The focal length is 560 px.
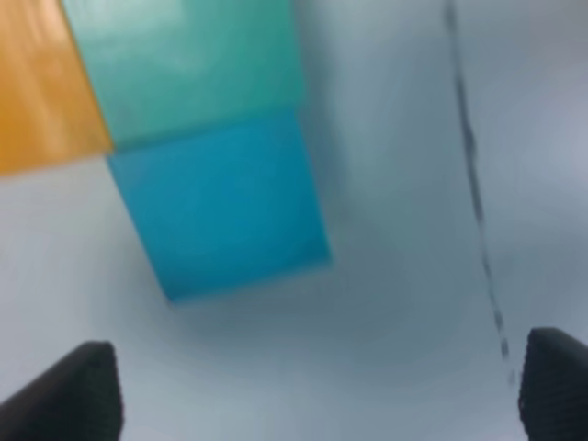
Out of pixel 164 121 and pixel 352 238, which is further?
pixel 352 238

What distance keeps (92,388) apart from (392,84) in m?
0.094

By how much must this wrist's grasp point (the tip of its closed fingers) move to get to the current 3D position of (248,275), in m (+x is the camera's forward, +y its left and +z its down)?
(0.011, 0.014, -0.017)

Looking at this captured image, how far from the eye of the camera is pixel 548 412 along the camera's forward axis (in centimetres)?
10.8

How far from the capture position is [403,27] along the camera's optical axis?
0.433 ft

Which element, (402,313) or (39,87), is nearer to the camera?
(39,87)

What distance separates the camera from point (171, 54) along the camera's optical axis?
0.110 m

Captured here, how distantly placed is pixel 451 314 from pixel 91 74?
0.115 metres

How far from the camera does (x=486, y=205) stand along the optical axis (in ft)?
0.497

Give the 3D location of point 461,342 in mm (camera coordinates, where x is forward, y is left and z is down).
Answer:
(167, -49, 36)

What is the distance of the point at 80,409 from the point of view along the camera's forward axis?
10.1 centimetres

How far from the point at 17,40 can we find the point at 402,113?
0.282 ft

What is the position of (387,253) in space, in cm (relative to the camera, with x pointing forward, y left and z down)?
(15.3, -2.5, 0.9)

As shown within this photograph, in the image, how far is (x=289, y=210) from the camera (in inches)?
4.97

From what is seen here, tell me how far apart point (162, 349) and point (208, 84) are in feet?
0.255

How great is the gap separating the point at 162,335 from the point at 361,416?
0.216 feet

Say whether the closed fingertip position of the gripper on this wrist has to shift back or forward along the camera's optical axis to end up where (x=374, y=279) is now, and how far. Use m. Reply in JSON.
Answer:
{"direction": "forward", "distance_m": 0.035}

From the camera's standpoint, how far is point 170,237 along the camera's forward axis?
0.405ft

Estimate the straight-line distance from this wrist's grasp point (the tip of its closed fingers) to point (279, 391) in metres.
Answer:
0.049

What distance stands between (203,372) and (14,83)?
9.0 cm

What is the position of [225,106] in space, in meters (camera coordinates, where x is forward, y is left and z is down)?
(0.115, 0.014, -0.024)

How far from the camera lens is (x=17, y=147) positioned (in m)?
0.114

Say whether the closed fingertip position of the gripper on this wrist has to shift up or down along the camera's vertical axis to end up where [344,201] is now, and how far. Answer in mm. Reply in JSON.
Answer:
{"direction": "up", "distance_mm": 35}

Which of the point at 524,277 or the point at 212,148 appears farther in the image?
the point at 524,277

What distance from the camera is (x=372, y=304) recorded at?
0.518 ft
